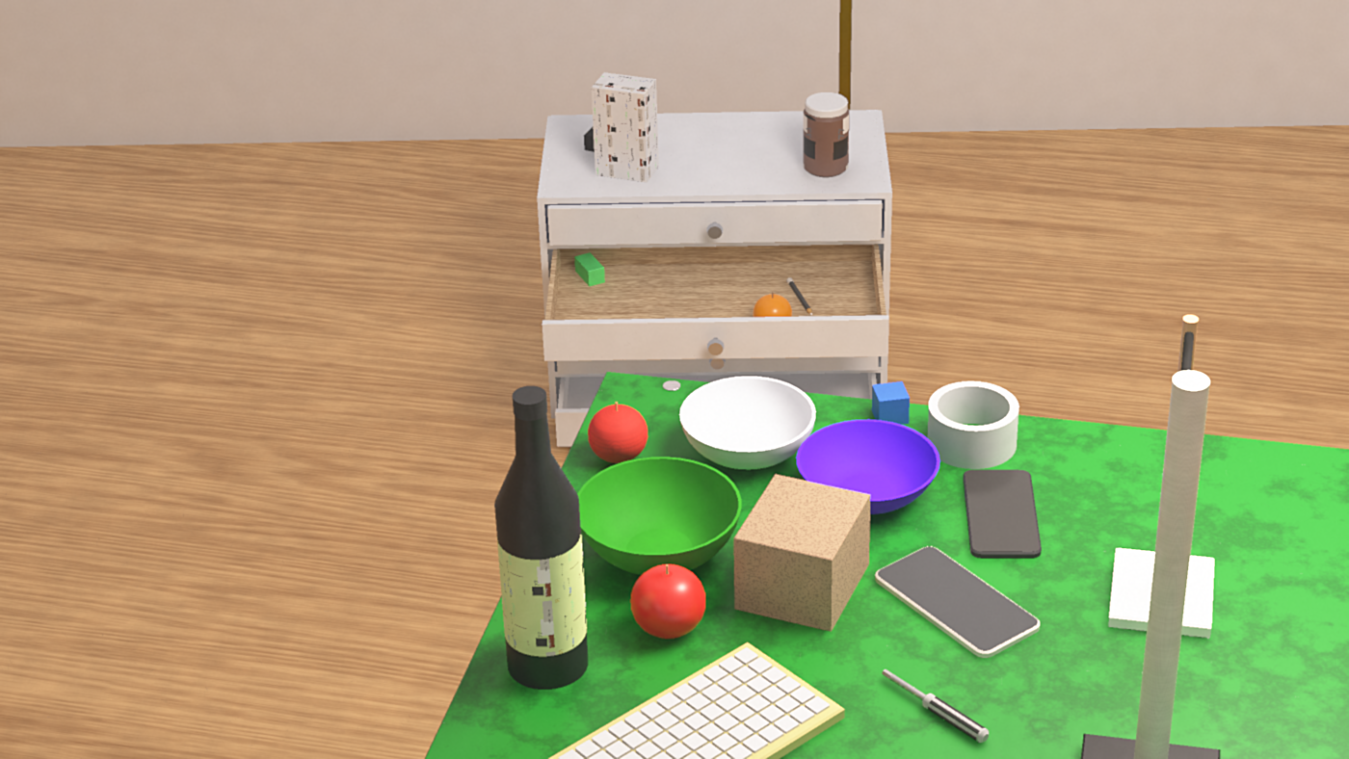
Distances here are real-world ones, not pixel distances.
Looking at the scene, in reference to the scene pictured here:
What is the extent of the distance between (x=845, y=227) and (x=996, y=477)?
5.293ft

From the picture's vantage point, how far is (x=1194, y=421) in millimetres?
1902

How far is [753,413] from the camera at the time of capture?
259.6 cm

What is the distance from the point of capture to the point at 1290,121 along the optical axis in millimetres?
5166

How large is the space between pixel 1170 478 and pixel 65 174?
3.644 m

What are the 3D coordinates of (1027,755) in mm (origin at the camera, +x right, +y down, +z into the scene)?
(313, 333, 2149)

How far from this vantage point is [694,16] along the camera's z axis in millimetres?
5054

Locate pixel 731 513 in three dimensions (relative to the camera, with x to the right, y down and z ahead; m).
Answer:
(0.057, 0.133, 2.402)

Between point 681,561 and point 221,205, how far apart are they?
9.443ft

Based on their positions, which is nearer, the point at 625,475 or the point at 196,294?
the point at 625,475

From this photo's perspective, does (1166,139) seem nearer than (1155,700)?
No

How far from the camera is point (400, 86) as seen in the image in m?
5.151

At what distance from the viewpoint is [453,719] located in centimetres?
221.0

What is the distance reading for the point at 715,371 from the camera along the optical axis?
4.226 m

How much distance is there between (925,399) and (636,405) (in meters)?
1.750

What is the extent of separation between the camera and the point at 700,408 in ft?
8.459

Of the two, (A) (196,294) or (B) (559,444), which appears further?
(A) (196,294)
